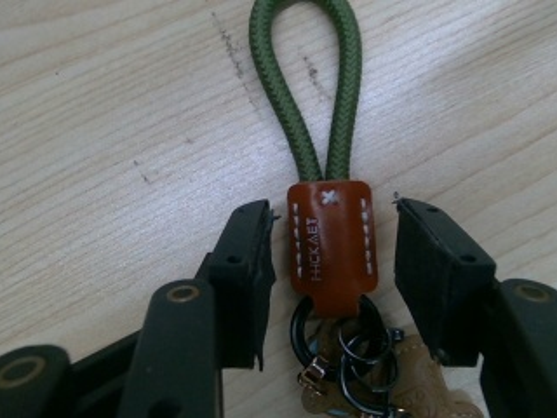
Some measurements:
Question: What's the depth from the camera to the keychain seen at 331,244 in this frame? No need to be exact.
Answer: 4 in

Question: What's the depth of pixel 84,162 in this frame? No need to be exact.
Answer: 5 in

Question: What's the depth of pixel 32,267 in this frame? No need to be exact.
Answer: 5 in

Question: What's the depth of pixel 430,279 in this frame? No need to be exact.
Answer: 3 in

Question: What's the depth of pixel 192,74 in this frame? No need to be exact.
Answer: 5 in

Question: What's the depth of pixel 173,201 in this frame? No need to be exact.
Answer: 5 in

